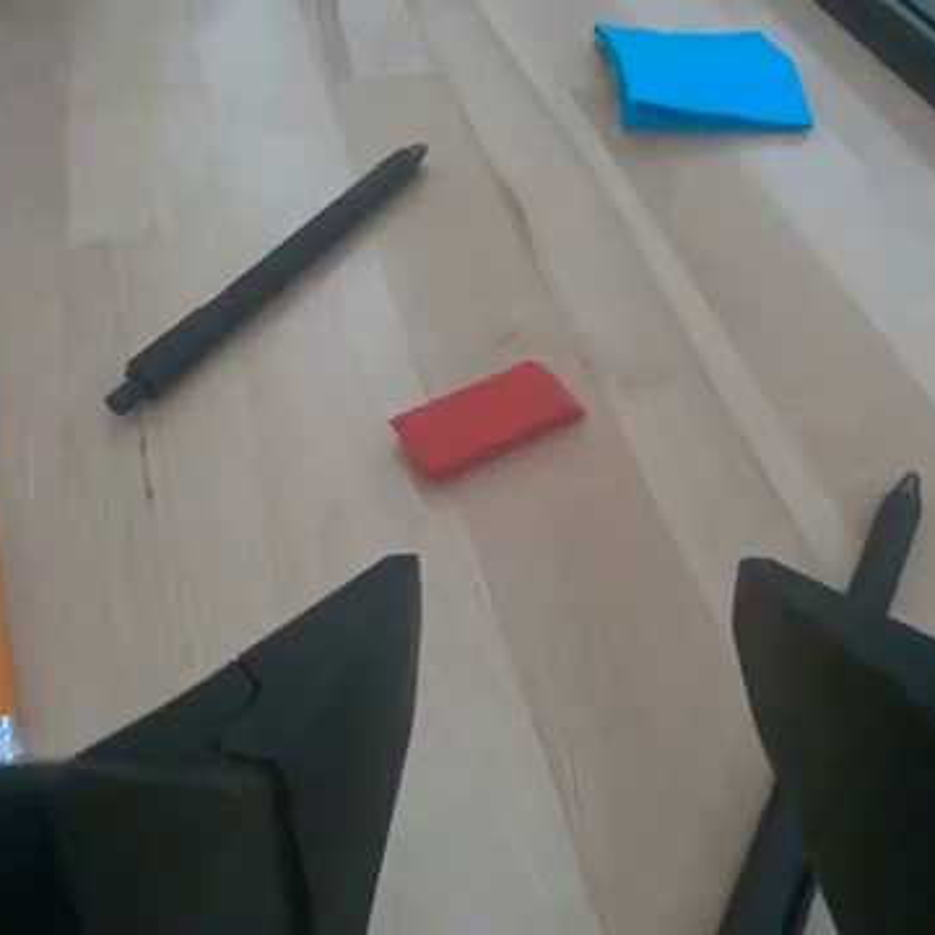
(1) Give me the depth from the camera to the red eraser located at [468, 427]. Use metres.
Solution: Approximately 0.219 metres.
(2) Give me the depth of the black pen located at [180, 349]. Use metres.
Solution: Approximately 0.229 metres.
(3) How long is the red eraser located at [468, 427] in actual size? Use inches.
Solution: It's about 1.8 inches long.
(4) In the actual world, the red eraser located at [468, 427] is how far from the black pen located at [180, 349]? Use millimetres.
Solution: I'd say 82 millimetres.
